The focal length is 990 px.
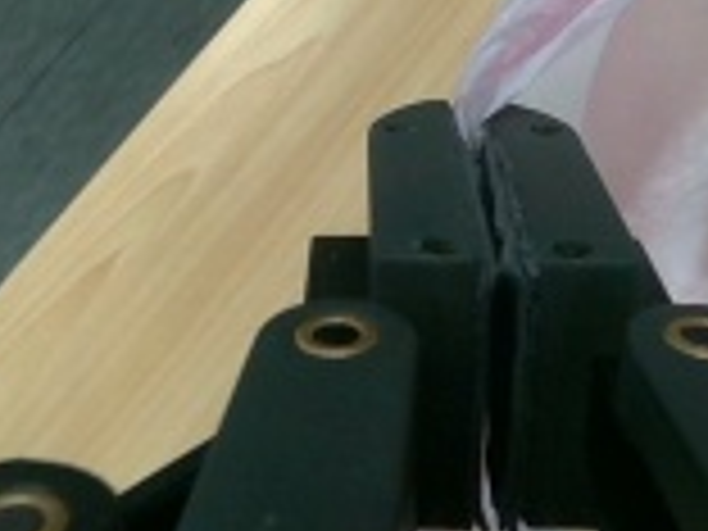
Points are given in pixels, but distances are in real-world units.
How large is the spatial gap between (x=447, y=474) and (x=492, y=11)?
14.71 inches

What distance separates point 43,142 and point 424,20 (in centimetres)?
93.9

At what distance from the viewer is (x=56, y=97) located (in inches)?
51.10

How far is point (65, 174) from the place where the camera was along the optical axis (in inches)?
49.21

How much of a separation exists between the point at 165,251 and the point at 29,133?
3.029ft

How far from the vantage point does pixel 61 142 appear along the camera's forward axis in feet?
4.160

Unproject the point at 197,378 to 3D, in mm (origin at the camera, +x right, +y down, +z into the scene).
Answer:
(-65, 47, 422)

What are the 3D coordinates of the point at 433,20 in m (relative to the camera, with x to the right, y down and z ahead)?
(0.037, -0.112, 0.443)

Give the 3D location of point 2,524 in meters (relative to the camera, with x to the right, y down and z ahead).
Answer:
(-0.022, 0.016, 0.065)

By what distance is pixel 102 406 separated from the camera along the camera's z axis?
0.432 m

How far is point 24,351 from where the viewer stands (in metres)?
0.453

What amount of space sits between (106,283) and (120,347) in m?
0.032

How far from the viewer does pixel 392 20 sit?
44.9 centimetres

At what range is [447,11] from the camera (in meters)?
0.442

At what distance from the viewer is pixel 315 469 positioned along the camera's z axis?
2.59 inches

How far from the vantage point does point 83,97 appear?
1.284 m
